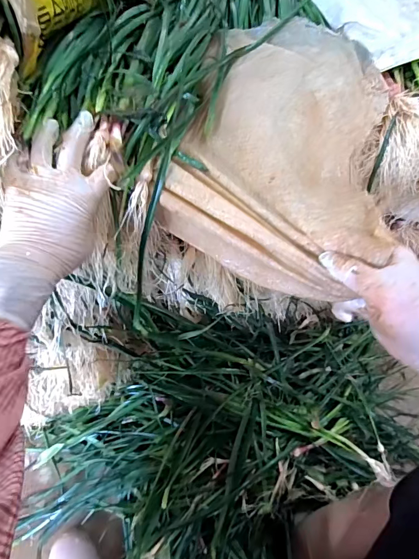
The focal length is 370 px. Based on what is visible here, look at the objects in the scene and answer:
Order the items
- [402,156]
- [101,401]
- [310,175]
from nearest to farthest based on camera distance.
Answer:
[310,175]
[402,156]
[101,401]

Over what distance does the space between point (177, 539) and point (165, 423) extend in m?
0.173

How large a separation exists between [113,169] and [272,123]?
7.32 inches

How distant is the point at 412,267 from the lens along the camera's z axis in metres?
0.286

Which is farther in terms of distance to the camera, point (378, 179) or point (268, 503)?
point (268, 503)

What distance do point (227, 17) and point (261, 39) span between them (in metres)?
0.094

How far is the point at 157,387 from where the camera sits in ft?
2.078

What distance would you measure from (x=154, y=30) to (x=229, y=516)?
0.709m

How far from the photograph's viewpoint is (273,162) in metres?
0.384

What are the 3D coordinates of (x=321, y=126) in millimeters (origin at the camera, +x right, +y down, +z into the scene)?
(133, -182, 437)

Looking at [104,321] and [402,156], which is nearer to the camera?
[402,156]

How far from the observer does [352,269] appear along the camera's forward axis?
29.4 centimetres

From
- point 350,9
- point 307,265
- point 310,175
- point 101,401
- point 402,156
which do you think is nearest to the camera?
point 307,265

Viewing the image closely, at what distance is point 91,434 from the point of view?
0.675 m

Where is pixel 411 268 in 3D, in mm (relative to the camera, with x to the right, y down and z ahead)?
(157, -9, 285)

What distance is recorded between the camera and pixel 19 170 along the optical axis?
0.355 meters

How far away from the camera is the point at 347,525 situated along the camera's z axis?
523 mm

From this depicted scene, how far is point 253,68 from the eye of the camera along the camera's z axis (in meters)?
0.472

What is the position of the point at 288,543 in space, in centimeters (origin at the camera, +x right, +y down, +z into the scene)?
(12.4, 41.6, 57.7)

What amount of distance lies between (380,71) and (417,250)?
31.5cm

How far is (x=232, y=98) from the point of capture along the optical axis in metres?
0.447

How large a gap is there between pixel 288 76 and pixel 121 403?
590 millimetres

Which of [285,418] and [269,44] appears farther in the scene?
[285,418]
